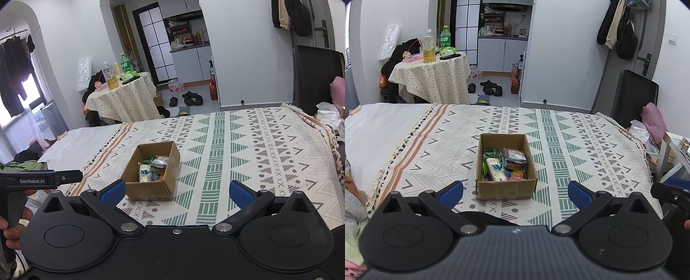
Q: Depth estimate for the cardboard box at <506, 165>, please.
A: Its depth is about 19.0 in.
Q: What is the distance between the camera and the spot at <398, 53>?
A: It's about 42.8 in away.
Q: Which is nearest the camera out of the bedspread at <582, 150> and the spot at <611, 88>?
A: the bedspread at <582, 150>
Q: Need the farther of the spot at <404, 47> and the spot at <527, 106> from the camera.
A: The spot at <527, 106> lies farther out.
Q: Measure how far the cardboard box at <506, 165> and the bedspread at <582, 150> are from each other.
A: Roughly 14.3 in.
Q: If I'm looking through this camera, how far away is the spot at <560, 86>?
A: 69.3 in, roughly.
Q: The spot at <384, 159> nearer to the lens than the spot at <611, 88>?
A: Yep.
